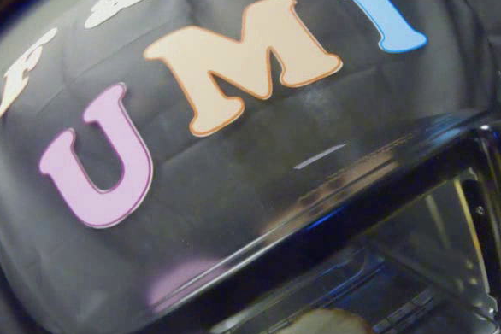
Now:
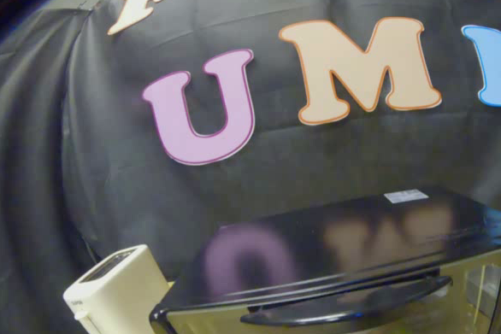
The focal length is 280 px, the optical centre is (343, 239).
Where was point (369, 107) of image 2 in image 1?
[265, 94]
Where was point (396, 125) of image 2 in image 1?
[302, 104]
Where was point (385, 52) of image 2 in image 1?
[261, 35]
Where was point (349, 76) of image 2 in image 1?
[231, 70]
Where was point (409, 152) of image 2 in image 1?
[329, 128]
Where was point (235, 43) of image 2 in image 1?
[106, 82]
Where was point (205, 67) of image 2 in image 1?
[84, 117]
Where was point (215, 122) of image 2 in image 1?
[114, 171]
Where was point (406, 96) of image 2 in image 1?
[301, 70]
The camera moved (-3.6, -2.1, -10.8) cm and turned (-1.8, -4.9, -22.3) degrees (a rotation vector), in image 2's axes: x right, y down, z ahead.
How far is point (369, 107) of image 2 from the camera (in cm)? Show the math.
Match in image 1: (265, 94)
Lens distortion: too large to triangulate
Depth ≈ 55.7 cm
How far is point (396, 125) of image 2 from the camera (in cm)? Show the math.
Match in image 1: (302, 104)
Lens distortion: too large to triangulate
Depth ≈ 59.0 cm
